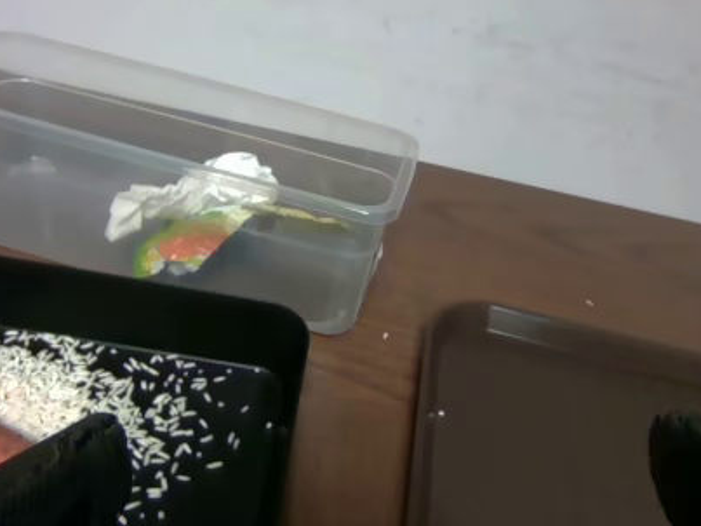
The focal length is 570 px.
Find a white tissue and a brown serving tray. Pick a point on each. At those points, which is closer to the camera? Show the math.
White tissue: pixel (206, 190), depth ≈ 31.2 cm
Brown serving tray: pixel (547, 391), depth ≈ 35.3 cm
Compare the depths: 31.2 < 35.3
Closer to the camera: white tissue
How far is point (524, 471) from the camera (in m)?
0.298
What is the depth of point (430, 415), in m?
0.315
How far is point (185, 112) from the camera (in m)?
0.424
